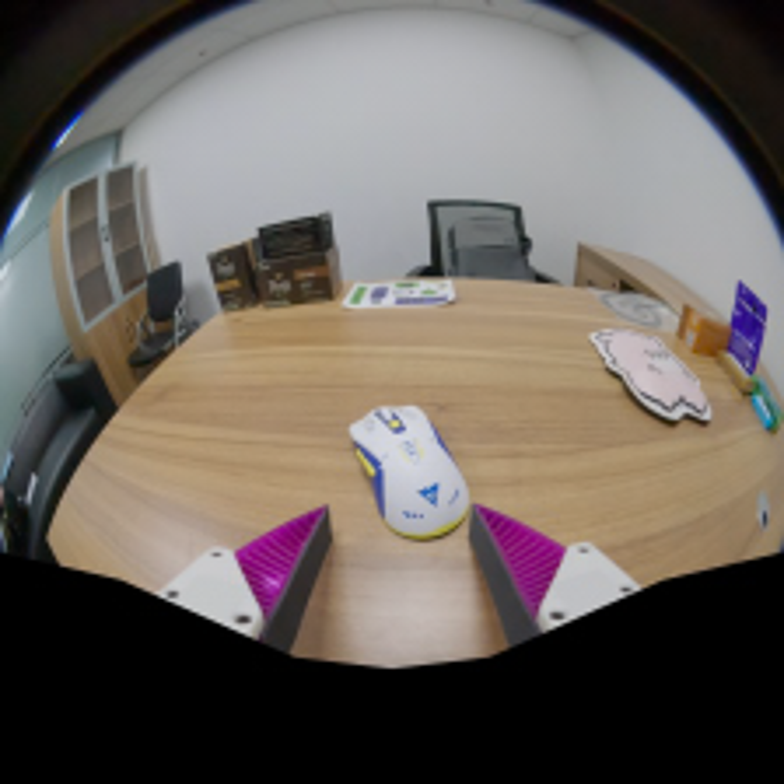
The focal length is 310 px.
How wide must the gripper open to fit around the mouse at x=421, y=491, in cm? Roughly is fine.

6 cm.

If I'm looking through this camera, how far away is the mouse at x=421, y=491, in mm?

191 mm.

